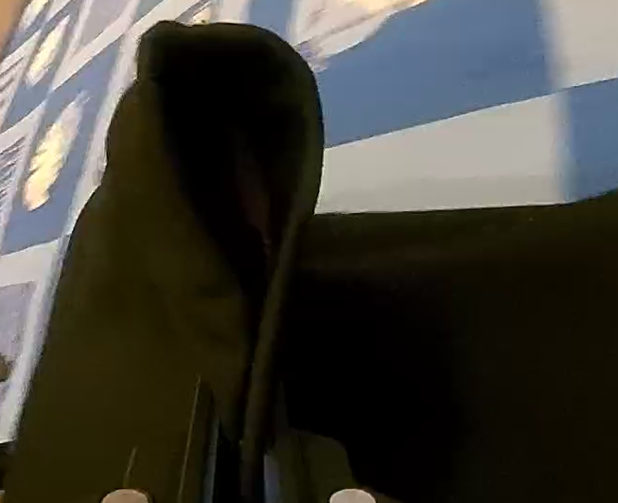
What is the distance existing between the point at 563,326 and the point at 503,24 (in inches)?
6.01

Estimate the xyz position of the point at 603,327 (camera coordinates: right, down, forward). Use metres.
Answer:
(0.078, 0.020, 0.139)

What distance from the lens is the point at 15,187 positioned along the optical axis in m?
0.70

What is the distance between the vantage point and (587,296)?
0.15 metres

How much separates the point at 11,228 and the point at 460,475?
65.7 centimetres

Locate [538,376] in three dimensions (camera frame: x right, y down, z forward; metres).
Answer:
(0.063, 0.034, 0.147)

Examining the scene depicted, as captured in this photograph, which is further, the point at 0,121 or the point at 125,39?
the point at 0,121

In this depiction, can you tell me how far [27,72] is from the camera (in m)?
0.90

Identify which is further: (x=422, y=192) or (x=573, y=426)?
(x=422, y=192)

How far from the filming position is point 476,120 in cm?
23.4

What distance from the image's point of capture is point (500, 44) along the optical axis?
23.6cm

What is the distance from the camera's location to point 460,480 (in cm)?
15.5

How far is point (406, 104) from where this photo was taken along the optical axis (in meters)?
0.27

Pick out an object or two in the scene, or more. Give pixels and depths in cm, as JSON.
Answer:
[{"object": "pants", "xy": [571, 331], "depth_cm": 14.5}]

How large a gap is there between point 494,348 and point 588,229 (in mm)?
43

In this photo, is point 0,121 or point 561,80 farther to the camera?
point 0,121

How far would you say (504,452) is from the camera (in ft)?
0.48

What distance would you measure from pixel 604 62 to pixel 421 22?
105 millimetres
